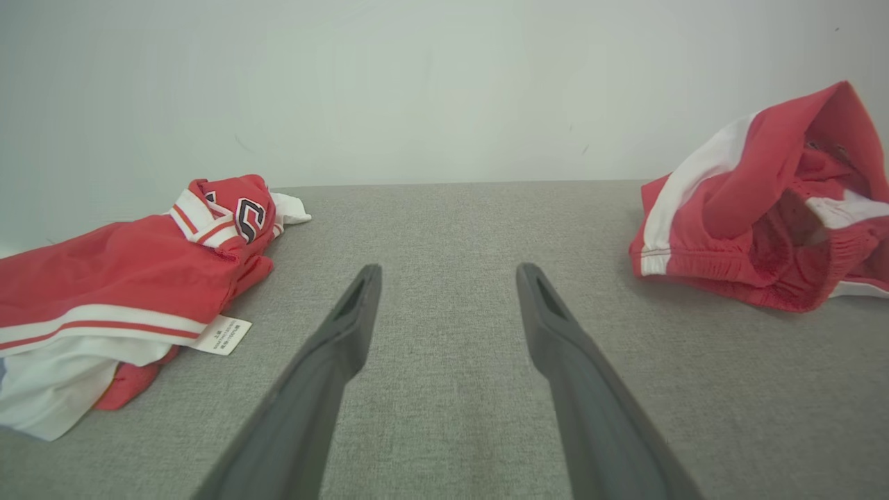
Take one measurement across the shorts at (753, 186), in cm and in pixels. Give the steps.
Physical span ~ 13.5 cm
Opposite edges: (742, 118), (774, 308)
Span in pixels = sqrt((774 - 742)**2 + (308 - 118)**2) = 193 px
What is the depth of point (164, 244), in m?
0.213
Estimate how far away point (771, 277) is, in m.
0.217
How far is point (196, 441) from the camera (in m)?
0.167
